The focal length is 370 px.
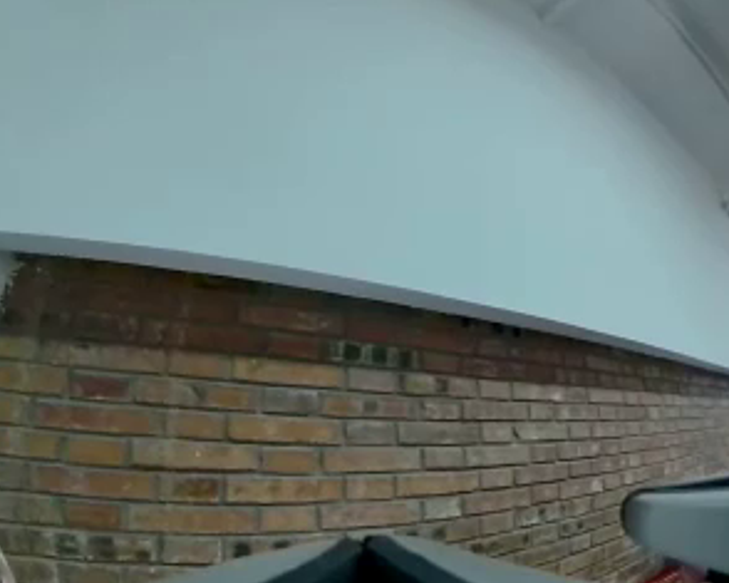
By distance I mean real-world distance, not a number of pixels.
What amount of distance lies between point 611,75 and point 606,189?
1248 millimetres

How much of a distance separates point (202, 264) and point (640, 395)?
5.226 feet

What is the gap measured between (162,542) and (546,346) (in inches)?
44.21

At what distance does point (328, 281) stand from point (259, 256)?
0.468ft

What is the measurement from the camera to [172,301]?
2.277 feet

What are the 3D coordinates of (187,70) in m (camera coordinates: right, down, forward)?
(-0.359, -0.467, 0.703)

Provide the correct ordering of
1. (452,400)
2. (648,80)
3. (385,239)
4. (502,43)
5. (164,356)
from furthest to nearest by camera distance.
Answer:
(648,80) → (502,43) → (452,400) → (385,239) → (164,356)

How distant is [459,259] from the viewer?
0.834m

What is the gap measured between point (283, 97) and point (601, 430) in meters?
1.348

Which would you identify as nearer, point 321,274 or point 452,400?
point 321,274

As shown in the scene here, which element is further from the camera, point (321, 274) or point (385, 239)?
point (385, 239)

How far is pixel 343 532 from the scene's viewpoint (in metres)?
0.662

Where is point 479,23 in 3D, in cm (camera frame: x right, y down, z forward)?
(44.7, -108.2, 135.2)

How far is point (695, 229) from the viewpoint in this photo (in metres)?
1.810

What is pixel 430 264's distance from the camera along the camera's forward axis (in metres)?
0.791

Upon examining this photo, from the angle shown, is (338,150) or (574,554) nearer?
(338,150)

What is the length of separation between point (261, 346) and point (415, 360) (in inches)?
14.16

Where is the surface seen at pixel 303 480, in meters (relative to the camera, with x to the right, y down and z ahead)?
(-0.122, 0.370, 0.673)

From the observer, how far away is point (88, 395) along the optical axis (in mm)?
571

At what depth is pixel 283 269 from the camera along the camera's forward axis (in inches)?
26.03

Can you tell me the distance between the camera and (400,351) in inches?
33.99

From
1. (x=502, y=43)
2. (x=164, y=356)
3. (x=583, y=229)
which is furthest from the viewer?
(x=502, y=43)

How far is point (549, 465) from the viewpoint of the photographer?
3.089 feet
